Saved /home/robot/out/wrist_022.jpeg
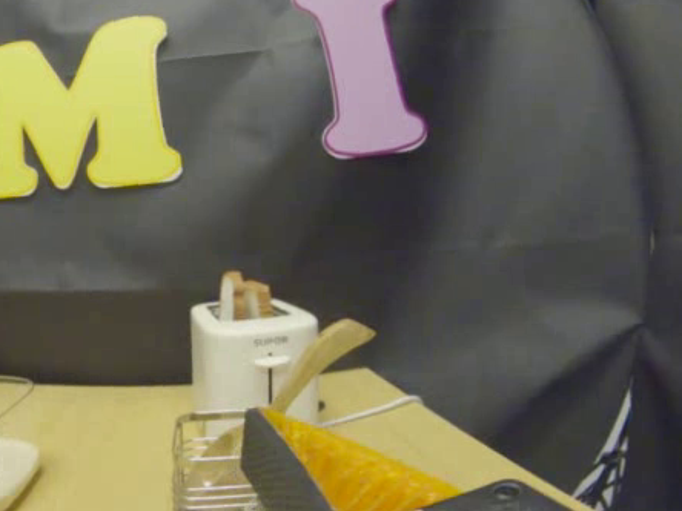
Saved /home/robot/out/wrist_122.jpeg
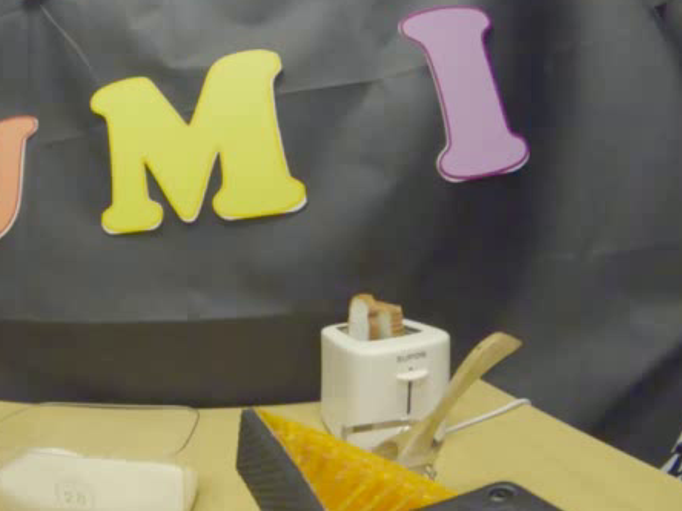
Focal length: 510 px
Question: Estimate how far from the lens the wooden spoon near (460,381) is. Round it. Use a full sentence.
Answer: The wooden spoon near (460,381) is at a depth of 39 centimetres.

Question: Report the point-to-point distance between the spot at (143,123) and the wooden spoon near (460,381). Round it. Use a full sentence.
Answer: The distance separating the spot at (143,123) and the wooden spoon near (460,381) is roughly 71 centimetres.

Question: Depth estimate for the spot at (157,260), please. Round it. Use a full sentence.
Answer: The spot at (157,260) has a depth from the camera of 80 centimetres.

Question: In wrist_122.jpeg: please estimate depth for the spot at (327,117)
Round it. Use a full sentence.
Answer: The spot at (327,117) appears at a camera distance of 79 centimetres.

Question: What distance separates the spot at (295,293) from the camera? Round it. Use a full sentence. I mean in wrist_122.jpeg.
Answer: The depth of the spot at (295,293) is 79 centimetres.

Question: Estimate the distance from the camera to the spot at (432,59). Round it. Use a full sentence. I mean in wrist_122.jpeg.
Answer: The depth at the spot at (432,59) is 77 centimetres.

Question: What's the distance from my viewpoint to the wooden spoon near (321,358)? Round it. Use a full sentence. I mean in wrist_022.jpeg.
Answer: From the lens, the wooden spoon near (321,358) is about 36 centimetres away.

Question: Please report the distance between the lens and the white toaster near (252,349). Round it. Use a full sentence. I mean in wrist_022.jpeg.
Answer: Looking through the camera, the white toaster near (252,349) is about 50 centimetres away.

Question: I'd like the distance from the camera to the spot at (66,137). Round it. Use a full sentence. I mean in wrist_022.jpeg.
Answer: The estimated depth of the spot at (66,137) from the camera is 68 centimetres.

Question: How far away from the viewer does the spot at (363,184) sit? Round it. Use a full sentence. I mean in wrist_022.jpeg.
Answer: In camera coordinates, the spot at (363,184) has a depth of 74 centimetres.

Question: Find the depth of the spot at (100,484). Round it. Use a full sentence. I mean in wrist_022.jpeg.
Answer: The distance from the camera to the spot at (100,484) comes out to 39 centimetres.

